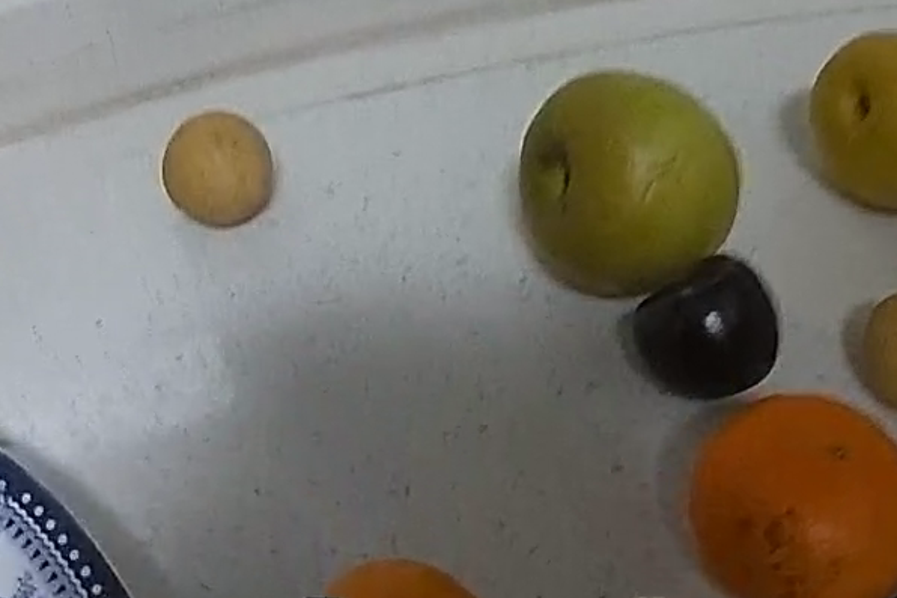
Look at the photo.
(1) If this image were rotated a full 360 degrees, on which side of the green pear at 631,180 would the small orange at 807,499 be, left or right?
Solution: right
(2) Counting items across the picture from one side, which side, left or right, should you count from for the small orange at 807,499 to be counted after the green pear?
Solution: left
